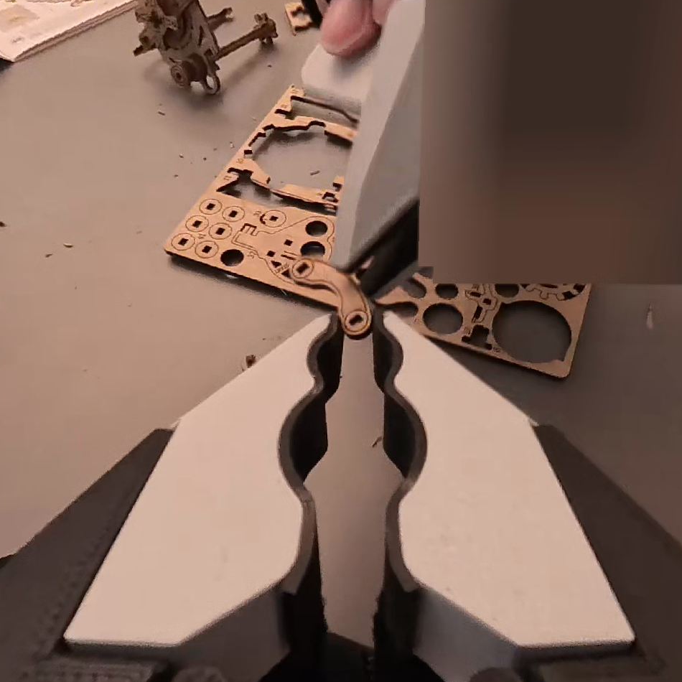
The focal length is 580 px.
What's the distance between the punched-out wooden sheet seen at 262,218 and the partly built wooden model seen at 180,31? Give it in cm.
13.0 centimeters
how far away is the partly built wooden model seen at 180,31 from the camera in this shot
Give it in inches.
12.8 inches
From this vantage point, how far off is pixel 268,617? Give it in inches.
2.7 inches
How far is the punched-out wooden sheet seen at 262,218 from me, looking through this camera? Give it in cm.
27.4 centimeters
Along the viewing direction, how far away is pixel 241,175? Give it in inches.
11.7 inches
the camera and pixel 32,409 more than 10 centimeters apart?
Yes
